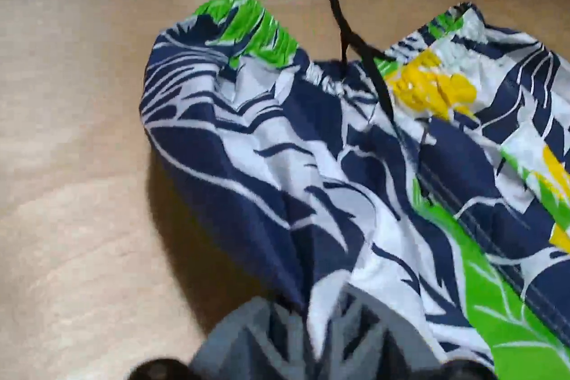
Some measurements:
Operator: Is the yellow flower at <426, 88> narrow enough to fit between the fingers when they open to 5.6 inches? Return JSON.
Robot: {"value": true}
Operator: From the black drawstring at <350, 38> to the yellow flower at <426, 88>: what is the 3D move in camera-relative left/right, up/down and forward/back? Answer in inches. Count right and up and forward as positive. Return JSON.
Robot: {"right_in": 2.1, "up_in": -1.9, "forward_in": -1.6}
